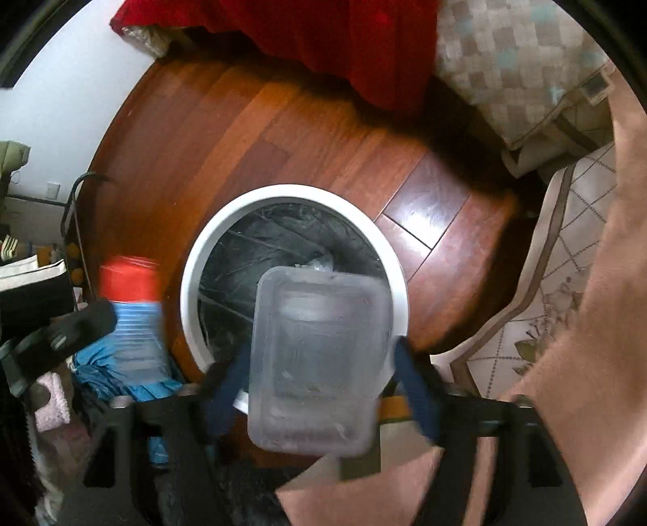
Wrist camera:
depth of the bin at (194, 259)	26 cm.
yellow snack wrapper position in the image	Not in the image.
